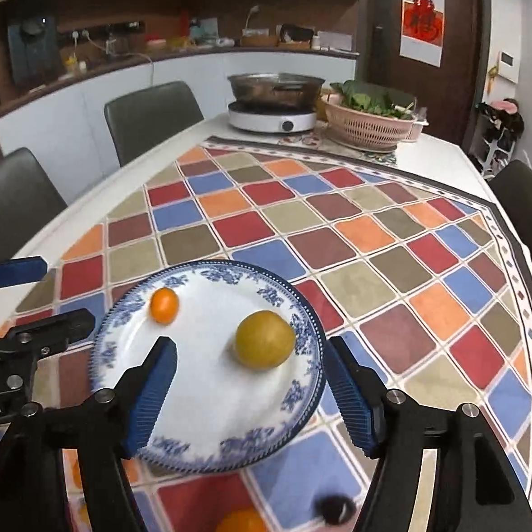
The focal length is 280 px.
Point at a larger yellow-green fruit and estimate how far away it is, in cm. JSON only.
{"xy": [264, 337], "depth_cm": 20.8}
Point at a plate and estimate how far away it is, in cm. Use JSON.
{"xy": [226, 416], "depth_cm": 19.8}
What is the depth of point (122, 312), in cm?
26.3
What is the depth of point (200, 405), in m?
0.205
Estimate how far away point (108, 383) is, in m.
0.208
